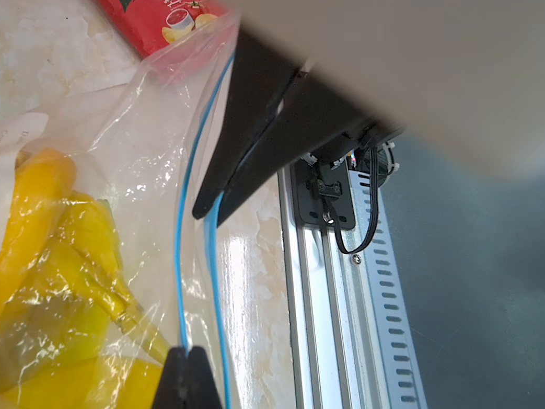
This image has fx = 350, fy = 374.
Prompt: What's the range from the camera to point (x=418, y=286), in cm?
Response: 45.2

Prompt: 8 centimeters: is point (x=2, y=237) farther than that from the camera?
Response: yes

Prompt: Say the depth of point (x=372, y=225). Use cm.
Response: 43.5

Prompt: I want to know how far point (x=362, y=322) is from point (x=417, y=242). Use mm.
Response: 125

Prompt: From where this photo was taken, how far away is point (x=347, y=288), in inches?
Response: 16.0

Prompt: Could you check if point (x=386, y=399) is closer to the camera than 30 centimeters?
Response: no

